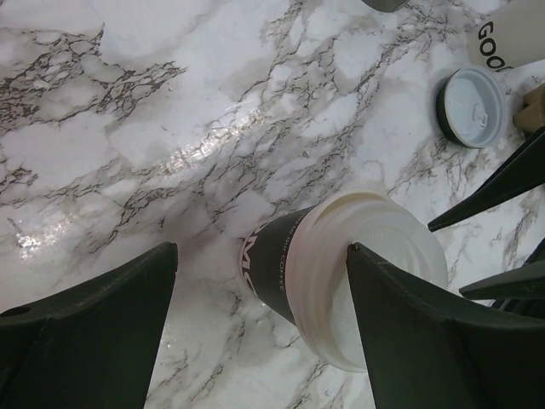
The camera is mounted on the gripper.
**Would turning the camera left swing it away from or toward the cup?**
away from

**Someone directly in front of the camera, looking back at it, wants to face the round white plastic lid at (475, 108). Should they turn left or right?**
left

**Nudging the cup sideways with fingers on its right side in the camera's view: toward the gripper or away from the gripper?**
toward the gripper

